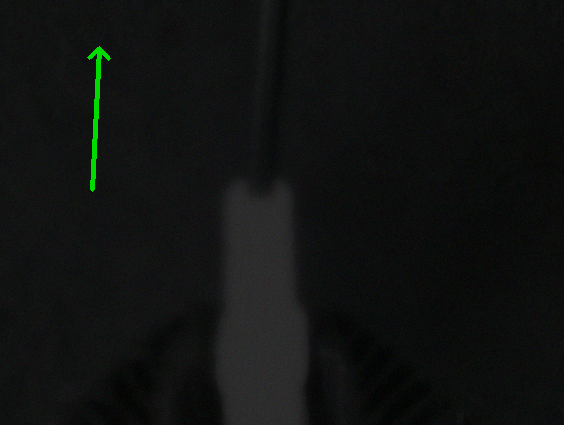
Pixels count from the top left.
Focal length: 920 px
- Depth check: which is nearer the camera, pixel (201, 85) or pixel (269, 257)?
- pixel (269, 257)
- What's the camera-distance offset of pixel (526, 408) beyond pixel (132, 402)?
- 3.6 cm
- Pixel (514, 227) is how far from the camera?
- 14.1 cm
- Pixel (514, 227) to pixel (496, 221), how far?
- 0.3 cm
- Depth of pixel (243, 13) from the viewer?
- 14.1 cm
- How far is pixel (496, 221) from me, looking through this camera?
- 14.1 cm
